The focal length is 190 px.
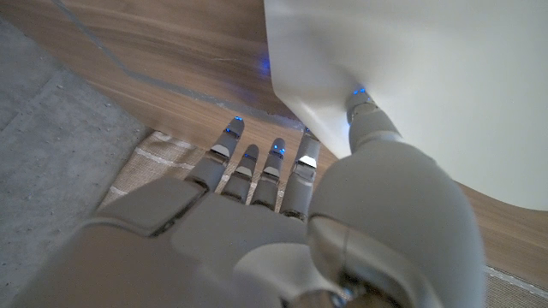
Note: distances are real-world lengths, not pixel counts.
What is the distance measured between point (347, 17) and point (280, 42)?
37 mm

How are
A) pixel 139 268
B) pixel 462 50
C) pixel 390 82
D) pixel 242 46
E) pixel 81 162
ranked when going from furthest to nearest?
pixel 81 162 > pixel 242 46 > pixel 390 82 > pixel 462 50 > pixel 139 268

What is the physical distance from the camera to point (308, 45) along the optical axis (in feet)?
0.339

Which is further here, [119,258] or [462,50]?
[462,50]

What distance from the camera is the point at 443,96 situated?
9.9 cm

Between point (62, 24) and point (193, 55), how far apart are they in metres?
0.169

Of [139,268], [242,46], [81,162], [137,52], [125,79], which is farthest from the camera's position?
[81,162]

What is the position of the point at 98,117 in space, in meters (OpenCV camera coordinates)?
(-0.433, -0.097, 0.463)

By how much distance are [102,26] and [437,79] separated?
0.261 m

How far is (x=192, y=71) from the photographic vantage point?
174mm

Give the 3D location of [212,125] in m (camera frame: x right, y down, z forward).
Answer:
(-0.087, -0.044, 0.258)

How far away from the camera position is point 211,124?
0.258 meters

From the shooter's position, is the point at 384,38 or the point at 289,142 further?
the point at 289,142

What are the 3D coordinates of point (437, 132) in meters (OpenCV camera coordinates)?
(0.099, -0.016, 0.119)

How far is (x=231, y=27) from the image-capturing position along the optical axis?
0.118 meters

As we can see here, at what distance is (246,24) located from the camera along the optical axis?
11.2 cm

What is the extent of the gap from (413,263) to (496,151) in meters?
0.125

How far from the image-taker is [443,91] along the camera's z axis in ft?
0.317

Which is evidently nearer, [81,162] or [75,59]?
[75,59]

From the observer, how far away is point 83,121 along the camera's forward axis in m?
0.440

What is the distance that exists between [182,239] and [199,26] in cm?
12.8

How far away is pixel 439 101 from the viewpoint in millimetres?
102

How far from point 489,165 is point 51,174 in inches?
27.37
